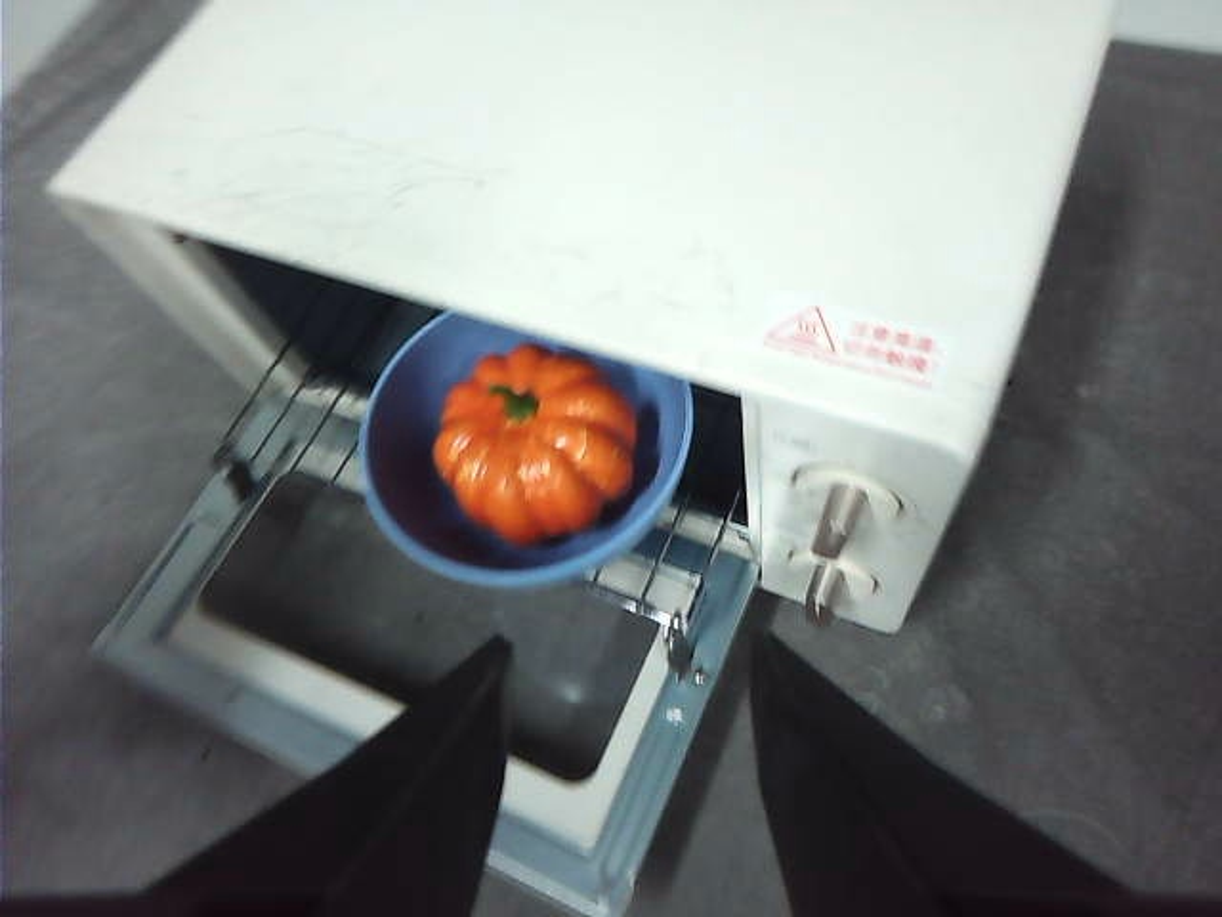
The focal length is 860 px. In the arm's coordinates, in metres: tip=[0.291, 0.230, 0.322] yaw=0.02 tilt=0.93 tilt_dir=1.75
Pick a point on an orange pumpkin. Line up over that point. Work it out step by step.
Orange pumpkin: at (533, 438)
Where the gripper would land: (767, 877)
Error right in the image ≈ -0.066 m
Error up in the image ≈ 0.135 m
Image right, in the arm's axes = (cos(yaw), sin(yaw)) = (cos(0.02), sin(0.02)) = (1.000, 0.020)
Image up, in the arm's axes = (-sin(yaw), cos(yaw)) = (-0.020, 1.000)
Move = error right × image right + error up × image up = -0.066 × (1.000, 0.020) + 0.135 × (-0.020, 1.000) = (-0.069, 0.134) m
Target = tip + move = (0.291, 0.230) + (-0.069, 0.134) = (0.222, 0.364) m
Distance to move = √((-0.069)² + 0.134²) = 0.151 m
Lined up before the move (within 0.02 m)? 0.151 ≥ 0.02, so no
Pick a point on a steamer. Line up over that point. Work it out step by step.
Steamer: at (632, 170)
Where the gripper would land: (767, 877)
Error right in the image ≈ -0.015 m
Error up in the image ≈ 0.192 m
Image right, in the arm's axes = (cos(yaw), sin(yaw)) = (cos(0.02), sin(0.02)) = (1.000, 0.020)
Image up, in the arm's axes = (-sin(yaw), cos(yaw)) = (-0.020, 1.000)
Move = error right × image right + error up × image up = -0.015 × (1.000, 0.020) + 0.192 × (-0.020, 1.000) = (-0.019, 0.192) m
Target = tip + move = (0.291, 0.230) + (-0.019, 0.192) = (0.272, 0.422) m
Distance to move = √((-0.019)² + 0.192²) = 0.193 m
Lined up before the move (within 0.02 m)? 0.193 ≥ 0.02, so no
